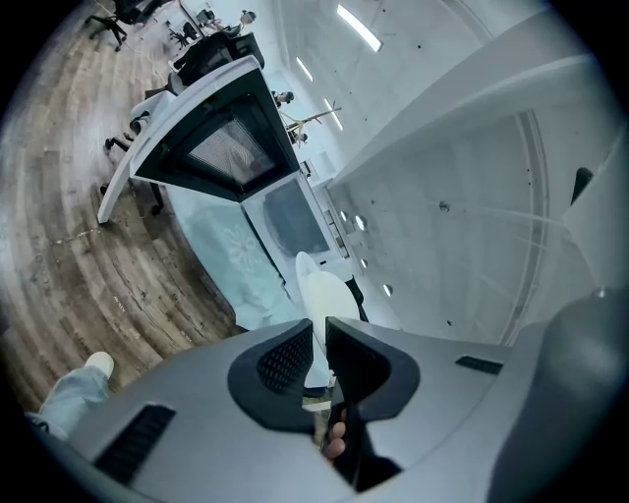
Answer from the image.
**What depth does the camera see pixel x=226, y=365 at? Use millimeters.**
~47 millimeters

**Distance, pixel x=192, y=334 to pixel x=226, y=365? Use millimeters.**
~1029 millimeters

**Need the farther of pixel x=192, y=334 and pixel x=258, y=318 from the camera.**
Pixel x=192, y=334

**Please report the distance between the lens and pixel x=256, y=263. Use millimeters.**
~423 millimeters

**At what distance from the camera does pixel x=238, y=192 appear? Use millimeters.**
~388 millimeters

**Need depth of pixel x=292, y=286 from the camera. Use millimeters.**
~508 millimeters

**How far would I have to move to get from pixel x=281, y=200 to pixel x=238, y=192 in a straight line? Use millimeters.**
~135 millimeters

**How far does pixel x=281, y=200 lie from the point of view of this shot? Use millimeters.**
~456 millimeters

